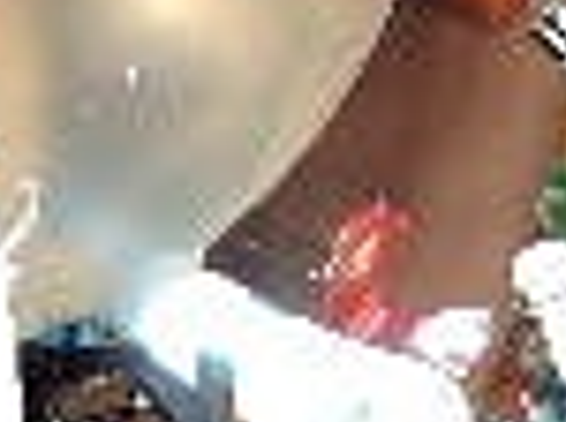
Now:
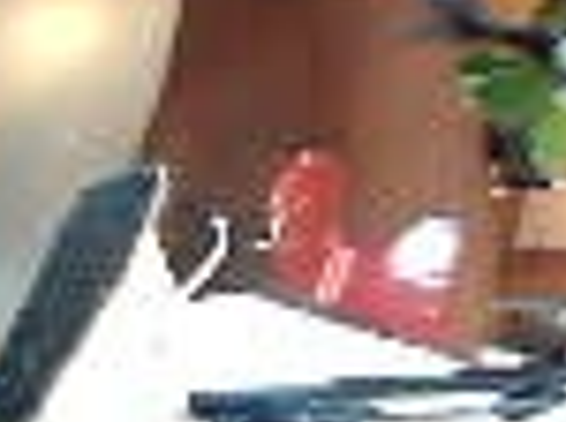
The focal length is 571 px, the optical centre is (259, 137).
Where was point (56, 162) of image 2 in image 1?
[243, 151]
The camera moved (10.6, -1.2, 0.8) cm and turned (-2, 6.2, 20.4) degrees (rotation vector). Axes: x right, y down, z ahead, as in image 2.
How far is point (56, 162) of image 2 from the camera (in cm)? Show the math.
Same point in image 1: (243, 151)
Lens distortion: too large to triangulate
Estimated depth ≈ 45.2 cm
